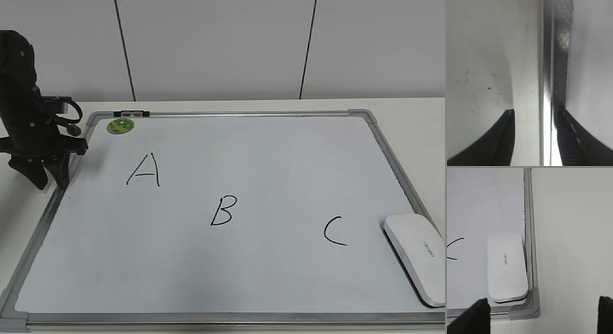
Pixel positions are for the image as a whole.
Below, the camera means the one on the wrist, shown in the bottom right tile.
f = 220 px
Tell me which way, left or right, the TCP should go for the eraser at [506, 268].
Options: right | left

left

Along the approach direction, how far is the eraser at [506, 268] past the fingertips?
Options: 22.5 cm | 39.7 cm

22.5 cm

